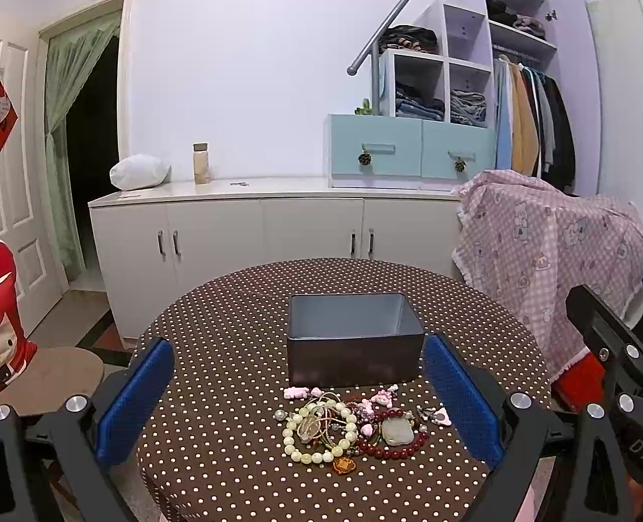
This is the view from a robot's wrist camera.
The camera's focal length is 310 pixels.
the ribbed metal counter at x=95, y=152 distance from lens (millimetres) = not found
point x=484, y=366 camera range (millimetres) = 336
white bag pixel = x=141, y=172
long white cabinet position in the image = x=278, y=237
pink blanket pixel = x=550, y=262
